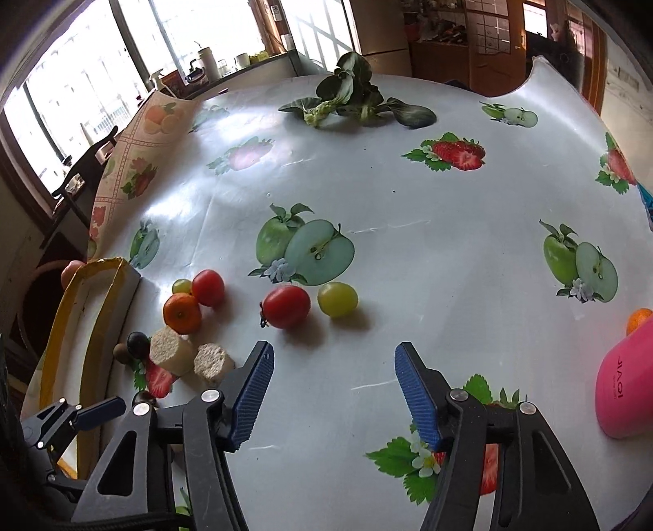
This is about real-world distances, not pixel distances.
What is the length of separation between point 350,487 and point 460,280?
5.99 inches

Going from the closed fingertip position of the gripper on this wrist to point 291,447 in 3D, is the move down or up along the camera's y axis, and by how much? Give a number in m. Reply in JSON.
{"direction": "down", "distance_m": 0.066}

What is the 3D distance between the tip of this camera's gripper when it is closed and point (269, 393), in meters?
0.064

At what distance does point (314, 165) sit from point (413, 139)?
11.8cm

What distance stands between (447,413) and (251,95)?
50.5 cm

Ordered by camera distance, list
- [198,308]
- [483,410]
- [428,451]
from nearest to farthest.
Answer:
[483,410], [428,451], [198,308]

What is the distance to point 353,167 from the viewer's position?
0.788ft

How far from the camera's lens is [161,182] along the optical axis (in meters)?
0.325

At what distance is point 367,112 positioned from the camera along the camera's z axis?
26.2 centimetres

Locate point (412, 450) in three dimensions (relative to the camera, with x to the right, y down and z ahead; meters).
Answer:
(0.044, 0.094, 0.112)

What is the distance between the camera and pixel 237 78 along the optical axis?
1049 mm

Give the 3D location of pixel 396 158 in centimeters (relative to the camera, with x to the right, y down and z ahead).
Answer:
(6.7, -12.9, 23.5)

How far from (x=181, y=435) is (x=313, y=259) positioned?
6.34 inches

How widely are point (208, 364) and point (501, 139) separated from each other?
0.383 meters

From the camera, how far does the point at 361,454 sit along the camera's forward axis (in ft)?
0.387

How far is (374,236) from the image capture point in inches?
7.87

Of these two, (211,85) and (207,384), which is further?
(211,85)

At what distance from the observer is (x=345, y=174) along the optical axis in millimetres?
238

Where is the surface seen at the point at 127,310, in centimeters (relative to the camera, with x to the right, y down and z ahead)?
(-25.2, 3.5, 23.0)

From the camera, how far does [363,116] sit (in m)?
0.265

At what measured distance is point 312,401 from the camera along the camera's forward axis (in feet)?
0.475

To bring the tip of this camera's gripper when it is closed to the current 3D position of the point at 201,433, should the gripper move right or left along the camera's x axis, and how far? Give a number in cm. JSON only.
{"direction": "left", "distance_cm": 3.9}

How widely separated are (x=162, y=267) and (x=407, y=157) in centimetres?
30.4

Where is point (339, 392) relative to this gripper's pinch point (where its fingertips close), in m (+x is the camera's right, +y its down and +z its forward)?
(0.003, 0.032, 0.015)

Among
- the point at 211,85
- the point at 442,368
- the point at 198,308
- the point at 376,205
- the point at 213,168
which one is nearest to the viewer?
the point at 442,368

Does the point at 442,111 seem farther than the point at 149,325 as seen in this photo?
Yes

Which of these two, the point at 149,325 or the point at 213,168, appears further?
the point at 213,168
